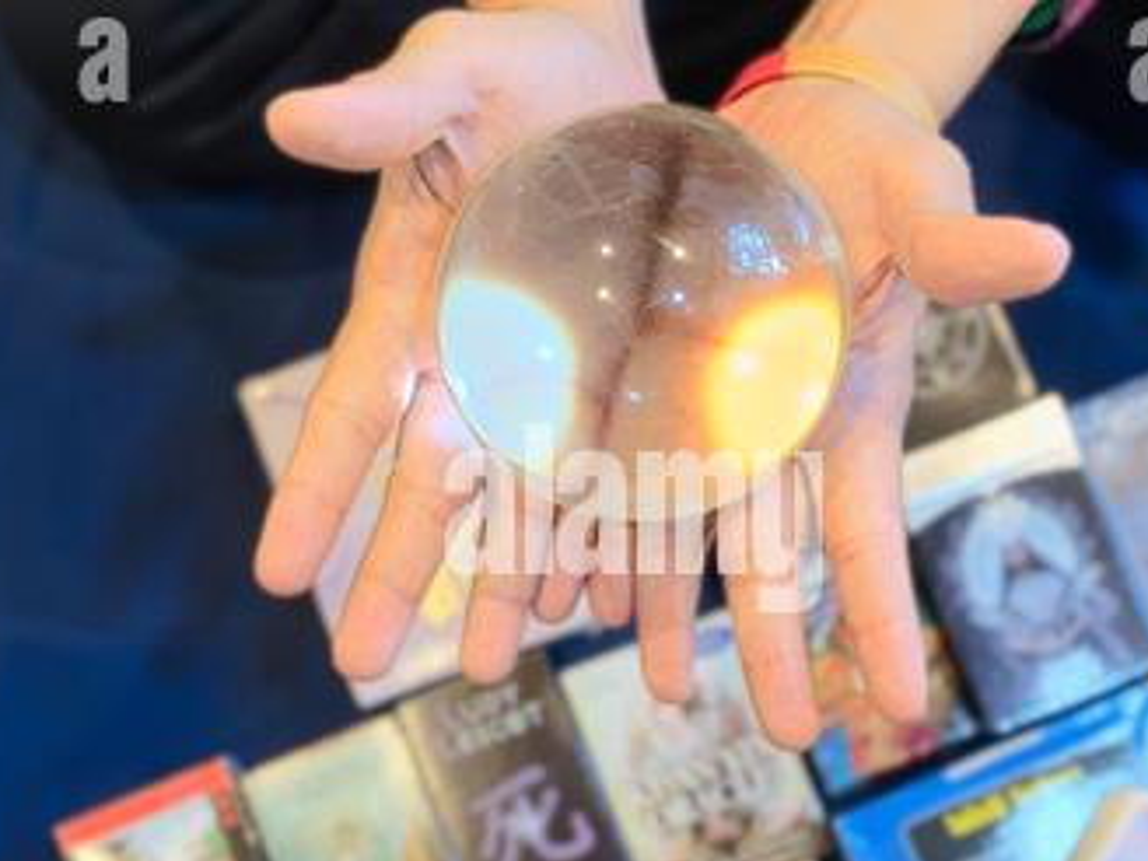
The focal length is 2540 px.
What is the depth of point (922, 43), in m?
0.752
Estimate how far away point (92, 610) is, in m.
0.936
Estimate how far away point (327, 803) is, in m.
0.918
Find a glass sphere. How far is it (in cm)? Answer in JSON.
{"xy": [642, 309], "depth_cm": 63.9}
